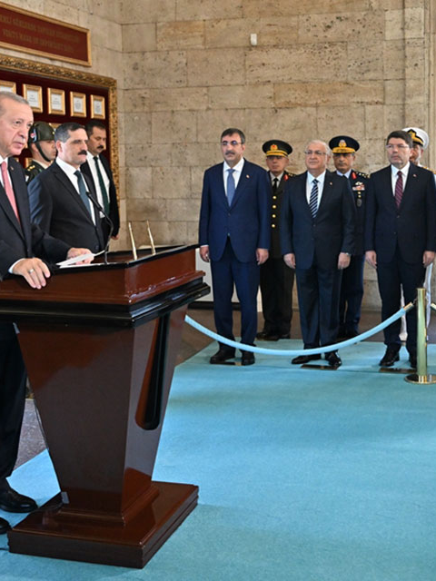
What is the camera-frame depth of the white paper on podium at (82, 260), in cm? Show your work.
Edge pixels: (55, 264), (103, 252)
True size across the view ≈ 16.3 cm
Size in pixels = √((103 - 55)² + (264 - 252)²) = 49 px
Focal length ≈ 890 px
Distance = focal length · true size / size in pixels = 890 · 16.3 / 49 = 296.1 cm
